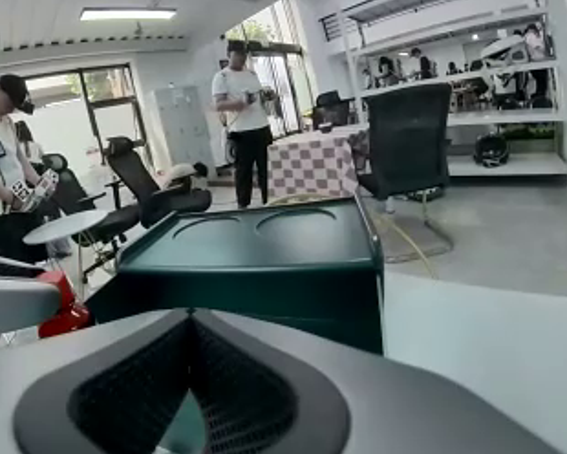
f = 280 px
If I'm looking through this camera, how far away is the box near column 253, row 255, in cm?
24 cm

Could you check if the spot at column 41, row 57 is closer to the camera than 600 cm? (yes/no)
yes

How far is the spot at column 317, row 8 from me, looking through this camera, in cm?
513 cm

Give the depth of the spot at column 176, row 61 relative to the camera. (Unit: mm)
4041 mm

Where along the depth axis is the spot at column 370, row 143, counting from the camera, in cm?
155 cm

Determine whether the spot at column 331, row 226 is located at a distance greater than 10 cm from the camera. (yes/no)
yes

